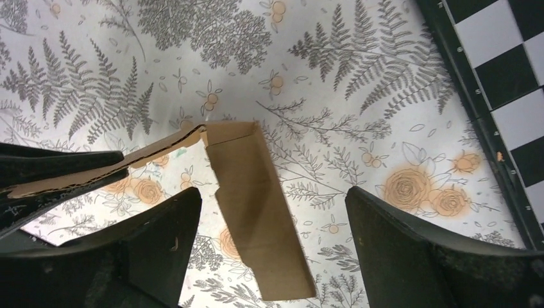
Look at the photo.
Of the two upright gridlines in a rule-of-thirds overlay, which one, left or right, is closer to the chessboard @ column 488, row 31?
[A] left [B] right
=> B
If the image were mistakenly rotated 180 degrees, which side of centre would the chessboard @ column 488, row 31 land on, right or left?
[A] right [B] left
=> B
